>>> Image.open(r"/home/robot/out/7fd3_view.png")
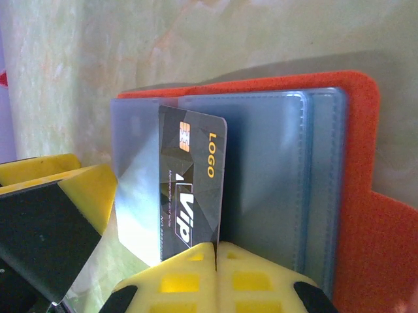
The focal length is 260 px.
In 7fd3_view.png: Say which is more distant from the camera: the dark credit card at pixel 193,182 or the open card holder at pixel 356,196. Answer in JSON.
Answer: {"value": "dark credit card"}
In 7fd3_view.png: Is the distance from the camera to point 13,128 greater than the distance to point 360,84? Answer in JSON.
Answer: {"value": true}
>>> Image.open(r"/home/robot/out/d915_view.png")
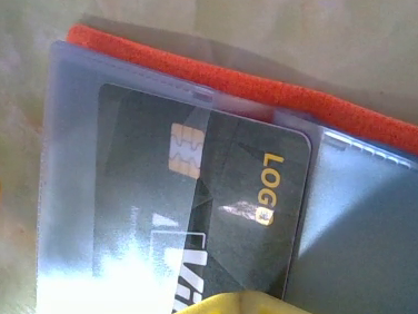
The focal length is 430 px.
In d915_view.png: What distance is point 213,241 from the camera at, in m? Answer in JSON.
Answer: {"value_m": 0.099}
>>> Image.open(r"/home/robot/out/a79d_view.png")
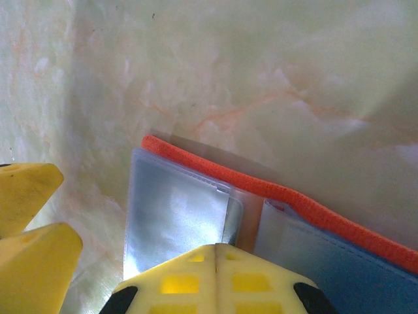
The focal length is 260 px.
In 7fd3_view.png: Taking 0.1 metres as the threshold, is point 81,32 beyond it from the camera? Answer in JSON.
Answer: {"value": true}
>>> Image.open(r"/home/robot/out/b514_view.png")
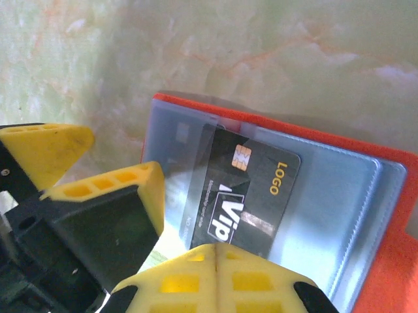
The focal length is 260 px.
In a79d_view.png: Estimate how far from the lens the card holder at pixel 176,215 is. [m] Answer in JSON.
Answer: {"value_m": 0.111}
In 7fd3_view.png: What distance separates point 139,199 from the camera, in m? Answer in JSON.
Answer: {"value_m": 0.156}
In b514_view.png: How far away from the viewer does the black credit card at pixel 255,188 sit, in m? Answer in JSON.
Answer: {"value_m": 0.132}
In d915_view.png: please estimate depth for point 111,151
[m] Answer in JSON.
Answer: {"value_m": 0.112}
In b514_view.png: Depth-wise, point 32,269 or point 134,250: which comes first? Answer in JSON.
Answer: {"value": "point 32,269"}
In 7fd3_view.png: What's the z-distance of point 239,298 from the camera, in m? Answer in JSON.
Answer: {"value_m": 0.059}
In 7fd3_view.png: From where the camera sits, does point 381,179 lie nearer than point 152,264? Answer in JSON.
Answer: {"value": true}
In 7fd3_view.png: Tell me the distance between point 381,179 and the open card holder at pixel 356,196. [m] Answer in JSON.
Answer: {"value_m": 0.008}
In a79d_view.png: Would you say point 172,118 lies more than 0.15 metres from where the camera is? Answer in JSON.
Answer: {"value": false}
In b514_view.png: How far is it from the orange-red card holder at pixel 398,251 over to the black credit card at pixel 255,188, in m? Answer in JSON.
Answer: {"value_m": 0.065}
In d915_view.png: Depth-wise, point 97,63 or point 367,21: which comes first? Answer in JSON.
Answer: {"value": "point 367,21"}
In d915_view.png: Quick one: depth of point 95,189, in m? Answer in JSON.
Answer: {"value_m": 0.120}
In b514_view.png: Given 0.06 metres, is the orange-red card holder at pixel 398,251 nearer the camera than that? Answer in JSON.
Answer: {"value": false}
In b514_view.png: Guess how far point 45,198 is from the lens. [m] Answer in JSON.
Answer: {"value_m": 0.101}
